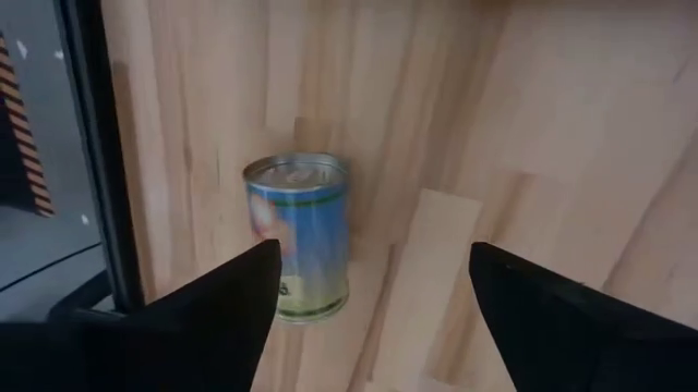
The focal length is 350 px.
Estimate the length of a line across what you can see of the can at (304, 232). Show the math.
Physical size ≈ 10.8 cm
Edge pixels: (292, 153), (319, 319)
Apparent size = √((319 − 292)² + (319 − 153)²) = 168 px
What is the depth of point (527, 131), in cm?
20.7
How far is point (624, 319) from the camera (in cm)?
6.2
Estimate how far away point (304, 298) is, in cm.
20.1
